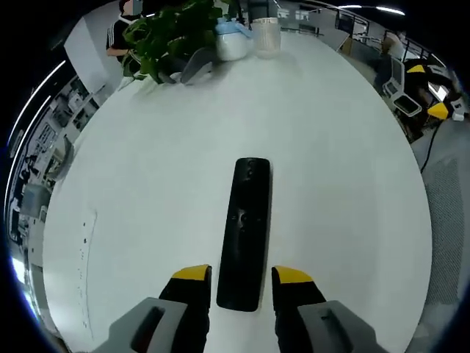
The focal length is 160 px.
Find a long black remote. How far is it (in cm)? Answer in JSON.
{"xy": [244, 249], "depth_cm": 12.9}
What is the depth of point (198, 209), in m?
0.165
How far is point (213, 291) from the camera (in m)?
0.126
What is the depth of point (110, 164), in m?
0.225
